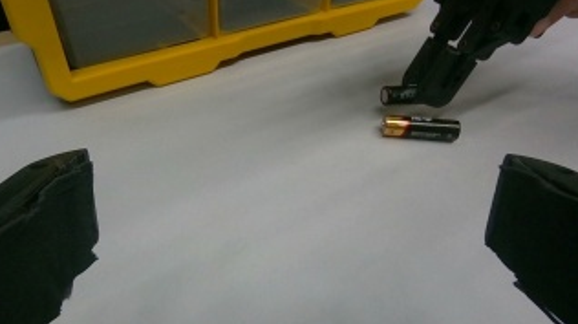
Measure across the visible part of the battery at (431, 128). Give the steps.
Actual span ≈ 5.1 cm
Edges: (382, 124), (459, 131)
Apparent span = √((459 − 382)² + (131 − 124)²) = 77 px
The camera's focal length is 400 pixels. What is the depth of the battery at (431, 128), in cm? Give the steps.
Depth = focal length × actual span ÷ apparent span = 400 × 5.1 ÷ 77 = 26.5 cm
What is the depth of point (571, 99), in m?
0.316
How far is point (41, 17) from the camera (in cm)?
24.7
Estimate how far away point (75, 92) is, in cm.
28.6
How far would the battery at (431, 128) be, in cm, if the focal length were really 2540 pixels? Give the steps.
Depth = focal length × actual span ÷ apparent span = 2540 × 5.1 ÷ 77 = 168.2 cm
